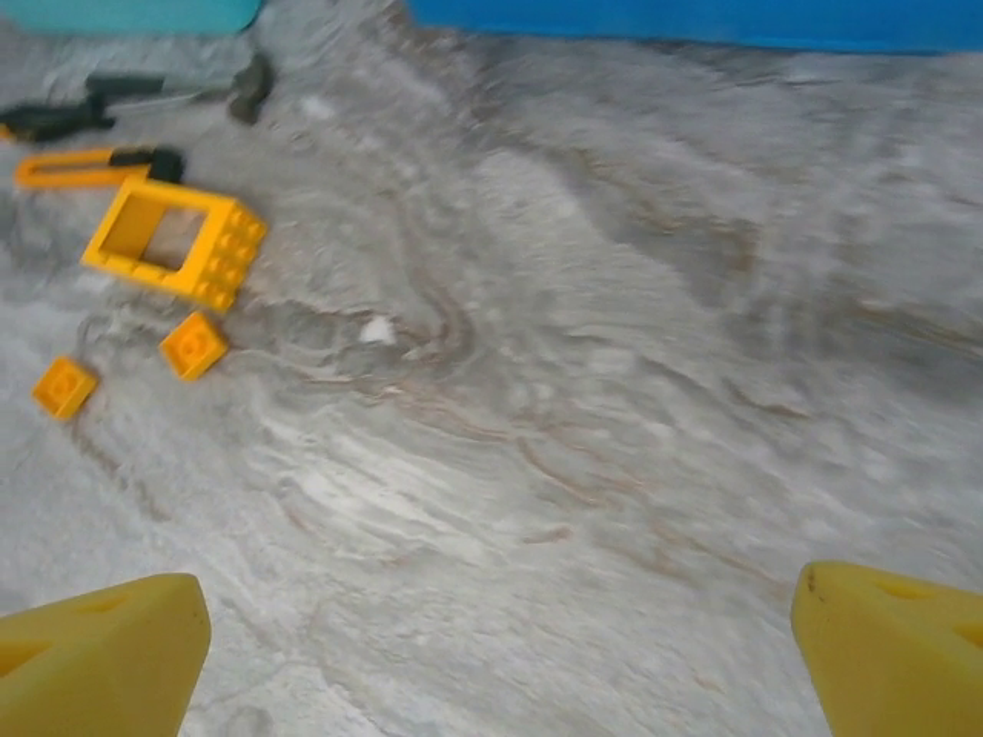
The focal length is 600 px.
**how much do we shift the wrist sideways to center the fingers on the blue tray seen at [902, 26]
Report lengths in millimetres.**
191 mm to the right

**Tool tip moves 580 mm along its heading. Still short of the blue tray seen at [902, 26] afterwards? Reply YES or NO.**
NO

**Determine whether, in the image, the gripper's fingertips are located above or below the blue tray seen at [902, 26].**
below

